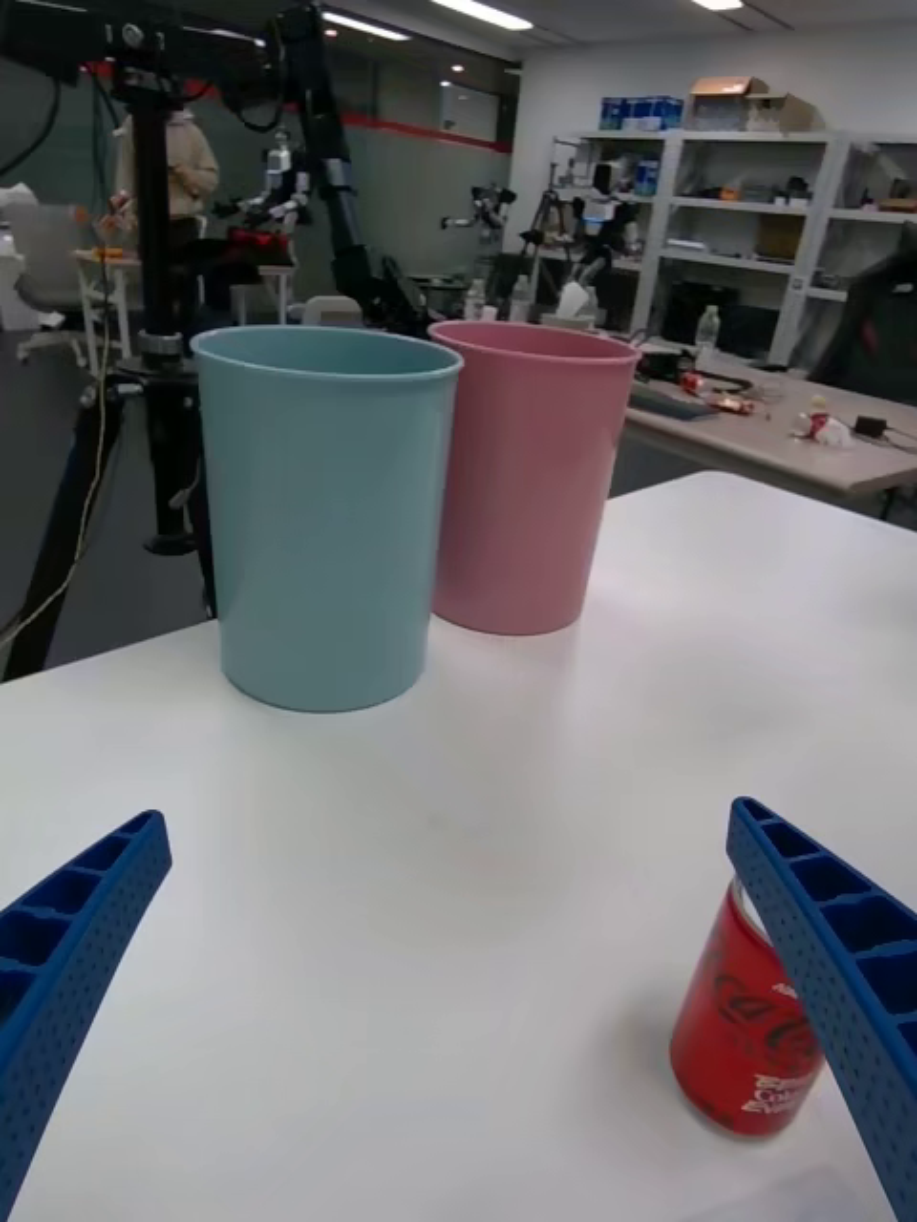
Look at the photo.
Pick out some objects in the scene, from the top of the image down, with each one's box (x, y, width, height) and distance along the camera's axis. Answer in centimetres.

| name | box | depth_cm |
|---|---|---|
| black tripod | [4, 27, 212, 653] | 79.8 |
| white metal shelf | [680, 130, 153, 15] | 595.3 |
| white metal shelf | [672, 197, 138, 19] | 623.8 |
| white metal shelf | [829, 208, 88, 17] | 583.5 |
| cardboard box | [755, 214, 49, 49] | 629.0 |
| black office chair | [810, 225, 107, 182] | 289.9 |
| white metal shelf | [661, 246, 132, 31] | 680.2 |
| clear plastic bottle | [464, 279, 21, 42] | 247.8 |
| clear plastic bottle | [695, 306, 25, 59] | 242.8 |
| pink bucket | [430, 321, 208, 315] | 52.9 |
| light blue bucket | [193, 327, 269, 385] | 41.0 |
| black keyboard | [629, 382, 89, 40] | 187.7 |
| red soda can | [671, 880, 152, 256] | 26.7 |

